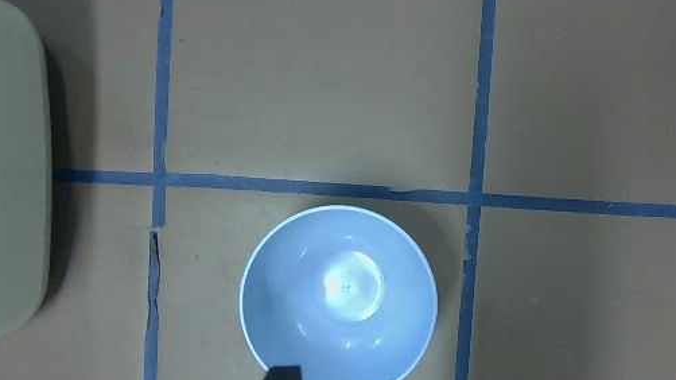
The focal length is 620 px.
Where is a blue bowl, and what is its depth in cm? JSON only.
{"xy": [337, 290], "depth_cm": 47.6}
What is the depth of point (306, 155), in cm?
47.8
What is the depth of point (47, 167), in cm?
46.0
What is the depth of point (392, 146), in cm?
47.5
